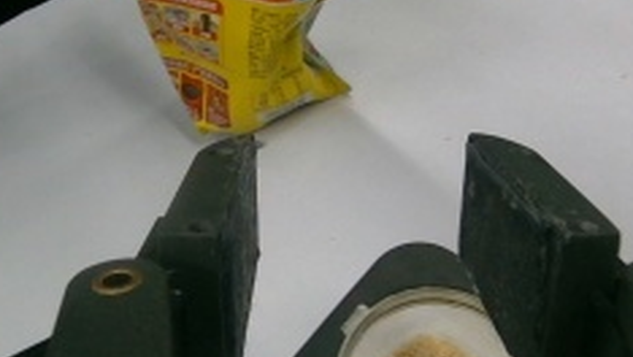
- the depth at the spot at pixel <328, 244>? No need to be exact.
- 12 inches or so.
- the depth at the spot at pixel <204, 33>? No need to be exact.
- 11 inches or so.
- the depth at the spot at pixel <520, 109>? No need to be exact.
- 13 inches or so.
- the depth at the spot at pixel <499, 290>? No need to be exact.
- 4 inches or so.
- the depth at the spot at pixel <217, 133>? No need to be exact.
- 14 inches or so.
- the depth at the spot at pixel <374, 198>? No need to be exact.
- 12 inches or so.
